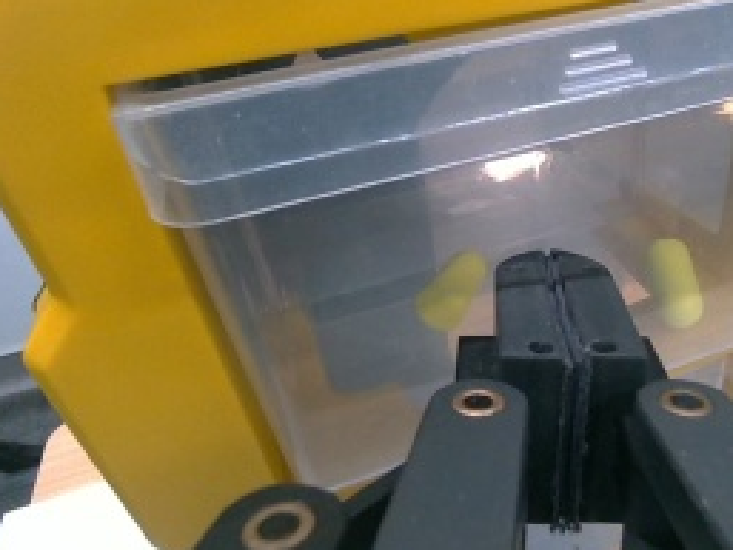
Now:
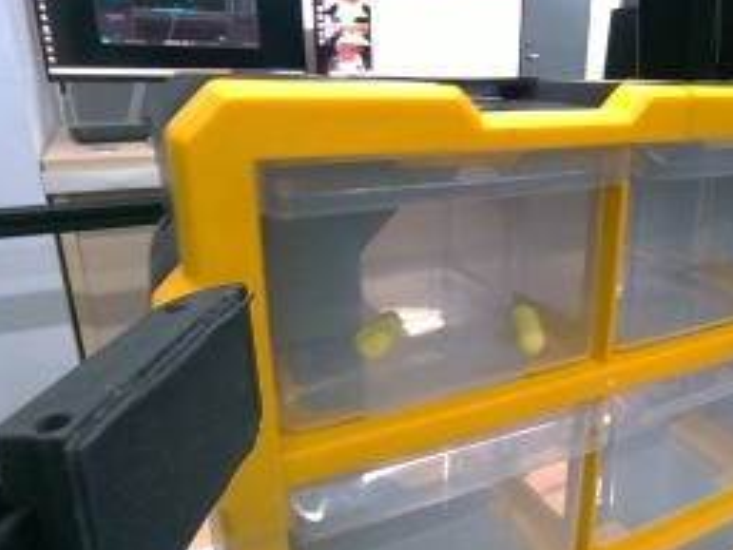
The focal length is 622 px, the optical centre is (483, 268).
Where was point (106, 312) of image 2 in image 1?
hidden
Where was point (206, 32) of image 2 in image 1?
out of view
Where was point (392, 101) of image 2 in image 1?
out of view
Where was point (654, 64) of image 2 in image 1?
out of view
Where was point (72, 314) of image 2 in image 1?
hidden
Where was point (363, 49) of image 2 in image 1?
out of view
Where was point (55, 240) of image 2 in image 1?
hidden
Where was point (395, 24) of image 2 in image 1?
out of view
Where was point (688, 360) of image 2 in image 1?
out of view
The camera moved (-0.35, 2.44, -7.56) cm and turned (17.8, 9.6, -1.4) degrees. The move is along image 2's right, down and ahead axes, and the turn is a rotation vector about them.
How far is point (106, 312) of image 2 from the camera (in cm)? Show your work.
Match in image 1: hidden, so can't triangulate
Depth ≈ 127.8 cm
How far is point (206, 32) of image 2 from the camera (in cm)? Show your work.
Match in image 1: out of view, so can't triangulate
Depth ≈ 156.9 cm
